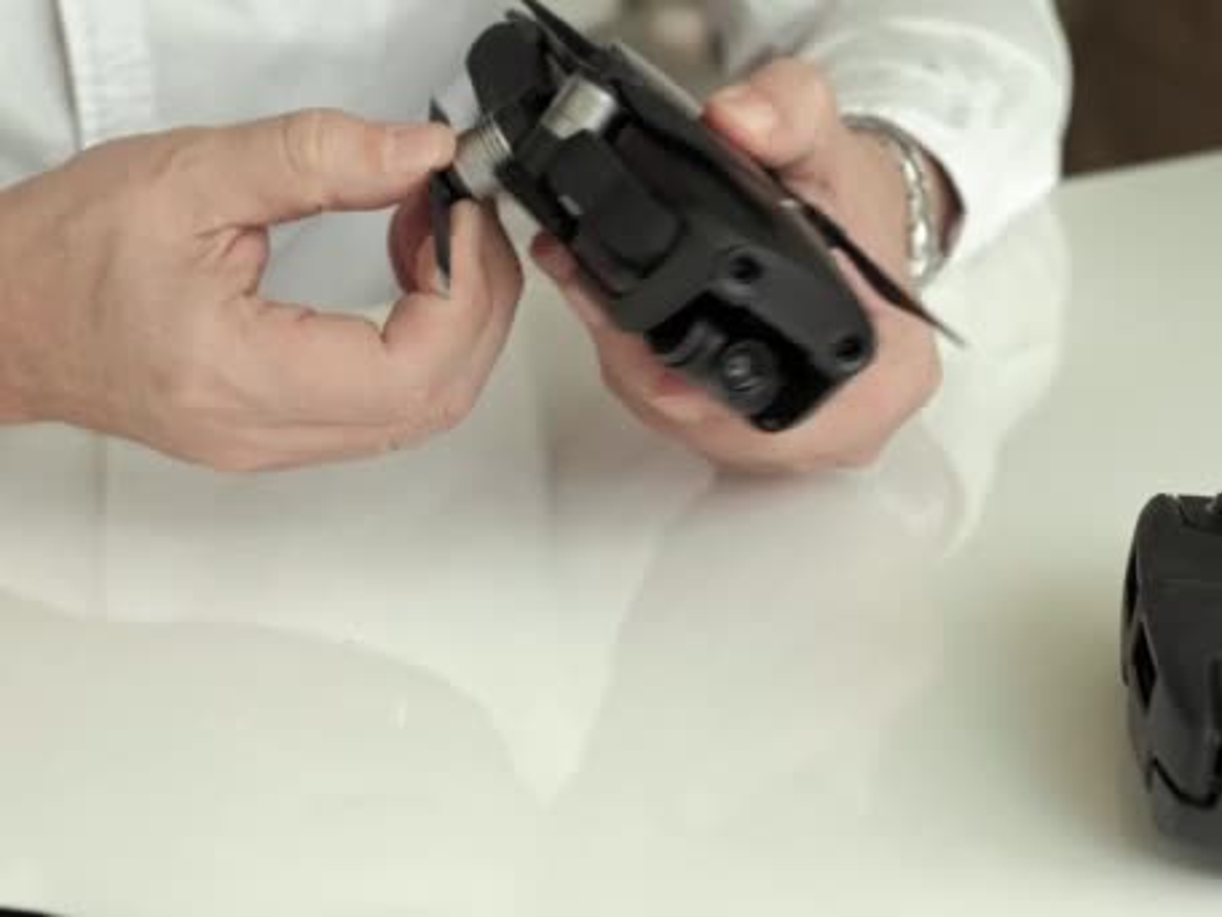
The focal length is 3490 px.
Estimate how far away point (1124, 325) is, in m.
1.299
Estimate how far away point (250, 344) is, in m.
1.070
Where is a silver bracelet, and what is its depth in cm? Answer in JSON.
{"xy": [915, 197], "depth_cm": 128.0}
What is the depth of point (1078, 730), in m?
1.002
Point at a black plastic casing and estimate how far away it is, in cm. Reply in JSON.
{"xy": [690, 242], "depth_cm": 98.0}
